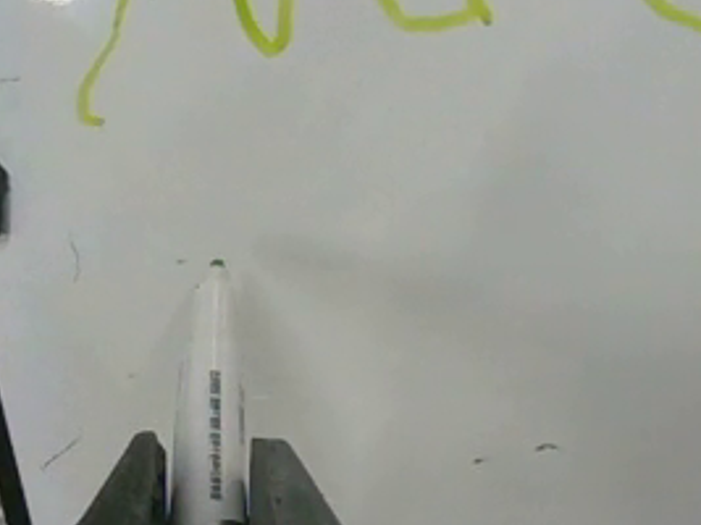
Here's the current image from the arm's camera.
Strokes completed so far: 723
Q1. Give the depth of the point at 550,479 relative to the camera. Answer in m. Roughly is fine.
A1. ~0.24 m

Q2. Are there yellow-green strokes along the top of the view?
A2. Yes, there are.

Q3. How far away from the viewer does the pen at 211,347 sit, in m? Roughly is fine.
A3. ~0.18 m

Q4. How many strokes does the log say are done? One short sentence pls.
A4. The log says 723 strokes are done.

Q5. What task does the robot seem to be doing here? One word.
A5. Writing

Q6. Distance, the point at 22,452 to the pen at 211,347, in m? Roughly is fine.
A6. ~0.09 m

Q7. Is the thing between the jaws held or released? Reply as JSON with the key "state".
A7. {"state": "held"}

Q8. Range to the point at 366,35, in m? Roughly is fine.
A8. ~0.22 m

